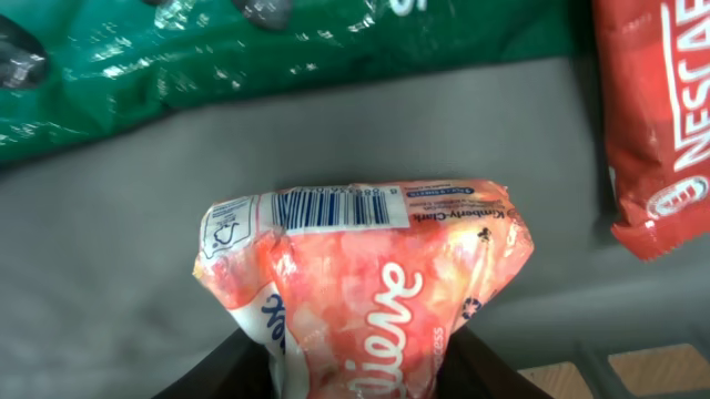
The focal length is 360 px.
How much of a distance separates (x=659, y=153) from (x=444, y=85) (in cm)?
5.8

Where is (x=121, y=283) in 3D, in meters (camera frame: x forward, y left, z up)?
(0.118, 0.078, -0.028)

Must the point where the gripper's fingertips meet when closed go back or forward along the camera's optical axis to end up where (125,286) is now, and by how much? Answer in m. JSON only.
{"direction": "forward", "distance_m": 0.024}

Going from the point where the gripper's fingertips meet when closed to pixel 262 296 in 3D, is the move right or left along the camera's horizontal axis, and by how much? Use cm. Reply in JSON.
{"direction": "left", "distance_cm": 1.7}

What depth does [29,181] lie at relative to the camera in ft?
0.338

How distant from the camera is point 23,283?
0.118 metres

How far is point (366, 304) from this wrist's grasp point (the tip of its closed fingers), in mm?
30

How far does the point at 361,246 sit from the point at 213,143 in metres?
0.056

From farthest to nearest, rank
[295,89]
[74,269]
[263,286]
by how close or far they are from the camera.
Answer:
[74,269] → [295,89] → [263,286]

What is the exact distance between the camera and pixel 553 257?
11.4 centimetres

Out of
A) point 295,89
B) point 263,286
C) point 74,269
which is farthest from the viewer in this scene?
point 74,269

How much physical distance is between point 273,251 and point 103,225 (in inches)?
2.91

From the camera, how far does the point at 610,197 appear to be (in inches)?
4.21

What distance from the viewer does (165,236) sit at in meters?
0.111

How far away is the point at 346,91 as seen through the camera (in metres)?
0.095

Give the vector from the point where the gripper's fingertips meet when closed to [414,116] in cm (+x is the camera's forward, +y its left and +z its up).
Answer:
(0.2, -1.7, 5.6)

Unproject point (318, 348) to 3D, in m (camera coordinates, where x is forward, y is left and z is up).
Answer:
(0.071, 0.007, -0.030)

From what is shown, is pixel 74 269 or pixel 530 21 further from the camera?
pixel 74 269

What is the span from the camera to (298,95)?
0.095 meters

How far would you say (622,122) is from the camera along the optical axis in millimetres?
92

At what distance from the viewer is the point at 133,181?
10.2 centimetres

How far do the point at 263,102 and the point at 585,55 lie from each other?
0.085 metres

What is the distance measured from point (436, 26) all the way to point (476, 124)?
0.093ft

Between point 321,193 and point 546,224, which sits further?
point 546,224

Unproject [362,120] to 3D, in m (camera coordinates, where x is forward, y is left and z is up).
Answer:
(0.097, -0.002, 0.022)

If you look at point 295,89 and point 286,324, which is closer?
point 286,324
